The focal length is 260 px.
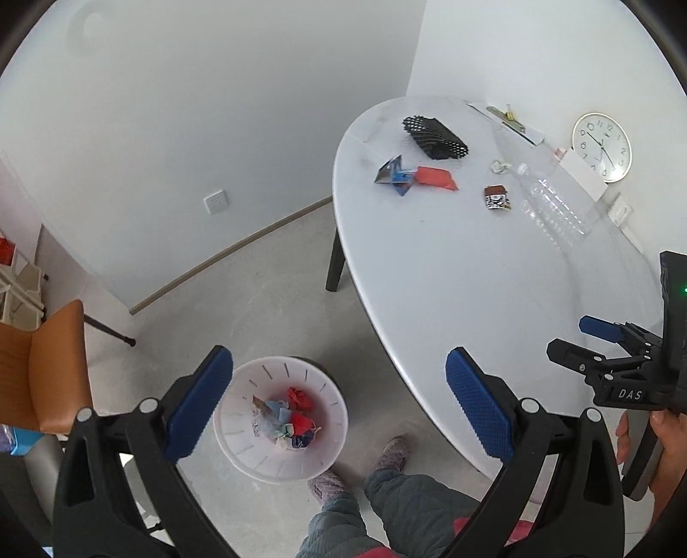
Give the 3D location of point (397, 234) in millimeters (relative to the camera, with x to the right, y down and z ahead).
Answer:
(84, -63, 364)

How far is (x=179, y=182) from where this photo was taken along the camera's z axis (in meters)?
0.774

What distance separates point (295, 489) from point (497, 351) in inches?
35.39

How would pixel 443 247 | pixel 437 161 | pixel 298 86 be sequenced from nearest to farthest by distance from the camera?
1. pixel 443 247
2. pixel 437 161
3. pixel 298 86

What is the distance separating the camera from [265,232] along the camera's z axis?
4.225 feet

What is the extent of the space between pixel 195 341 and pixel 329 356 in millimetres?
577

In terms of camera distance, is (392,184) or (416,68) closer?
(392,184)

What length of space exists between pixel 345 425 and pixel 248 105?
3.142 feet

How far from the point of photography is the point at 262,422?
57.8 cm

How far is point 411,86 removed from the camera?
1.046m

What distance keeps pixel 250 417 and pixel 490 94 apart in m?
1.403

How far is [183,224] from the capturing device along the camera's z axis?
0.922 meters

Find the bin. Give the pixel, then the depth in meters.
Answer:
(281,419), 0.586 meters

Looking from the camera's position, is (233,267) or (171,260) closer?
(171,260)

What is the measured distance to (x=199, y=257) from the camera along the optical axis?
3.654 feet

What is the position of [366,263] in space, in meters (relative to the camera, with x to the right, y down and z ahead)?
(0.035, -0.021, 0.336)

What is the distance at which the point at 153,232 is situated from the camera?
836 mm

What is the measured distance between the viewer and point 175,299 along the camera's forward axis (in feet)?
3.541
